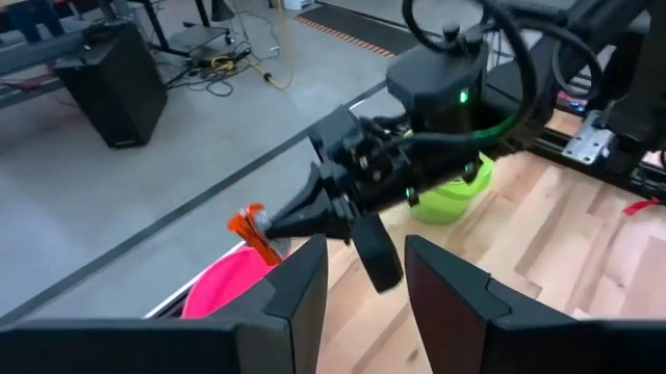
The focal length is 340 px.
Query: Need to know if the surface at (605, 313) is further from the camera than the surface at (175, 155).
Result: No
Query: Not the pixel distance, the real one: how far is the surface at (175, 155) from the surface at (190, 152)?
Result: Somewhere around 96 millimeters.
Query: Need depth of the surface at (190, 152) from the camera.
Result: Roughly 2128 millimeters from the viewpoint.
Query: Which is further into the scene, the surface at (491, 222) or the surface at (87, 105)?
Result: The surface at (87, 105).
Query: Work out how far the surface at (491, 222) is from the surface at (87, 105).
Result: About 2267 millimeters, straight-line.
